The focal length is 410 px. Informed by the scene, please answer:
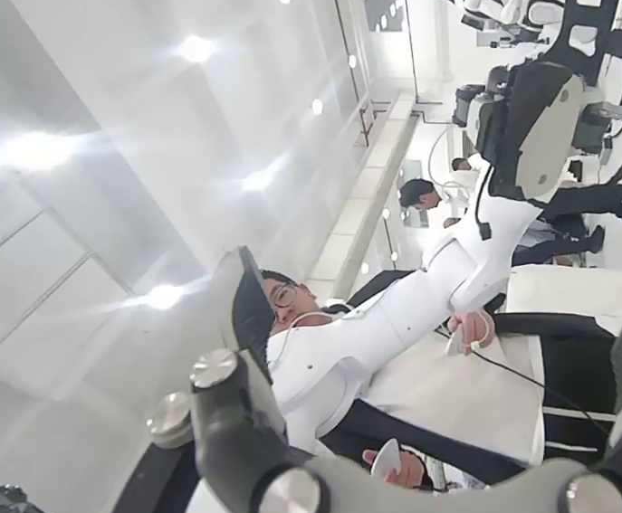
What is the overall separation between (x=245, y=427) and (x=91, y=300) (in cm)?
474.7

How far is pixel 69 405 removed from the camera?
4.510 meters

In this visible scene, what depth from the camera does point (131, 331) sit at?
474.8cm

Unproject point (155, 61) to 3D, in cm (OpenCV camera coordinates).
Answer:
(-136.9, -186.9, 436.6)

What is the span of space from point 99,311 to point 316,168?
3037 mm

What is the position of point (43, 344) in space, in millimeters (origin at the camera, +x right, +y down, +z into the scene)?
(-2006, 669, 4276)

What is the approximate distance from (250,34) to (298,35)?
83.6 centimetres

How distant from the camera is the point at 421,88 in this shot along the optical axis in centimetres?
667.4

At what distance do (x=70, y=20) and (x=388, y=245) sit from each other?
4.093 meters

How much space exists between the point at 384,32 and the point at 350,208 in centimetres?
310.3

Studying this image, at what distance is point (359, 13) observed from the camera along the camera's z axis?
645.7 centimetres

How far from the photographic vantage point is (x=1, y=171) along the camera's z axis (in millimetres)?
3932

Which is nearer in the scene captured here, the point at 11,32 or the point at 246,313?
the point at 246,313

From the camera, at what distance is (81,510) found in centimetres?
476.0

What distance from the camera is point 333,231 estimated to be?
631.7 cm

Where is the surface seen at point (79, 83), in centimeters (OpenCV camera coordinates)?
(-176.4, -144.7, 399.9)

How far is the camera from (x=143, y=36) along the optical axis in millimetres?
4259

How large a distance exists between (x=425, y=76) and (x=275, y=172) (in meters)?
3.179

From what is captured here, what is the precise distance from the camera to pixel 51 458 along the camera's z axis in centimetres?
450.6
